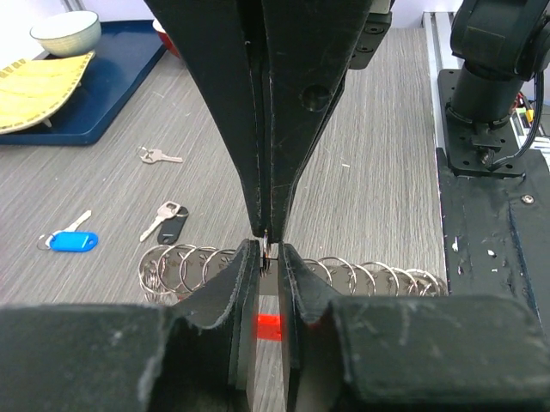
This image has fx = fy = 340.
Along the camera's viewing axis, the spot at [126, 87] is 19.6 inches out.
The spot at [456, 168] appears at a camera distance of 13.5 inches.
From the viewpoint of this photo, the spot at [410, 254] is 11.6 inches away.
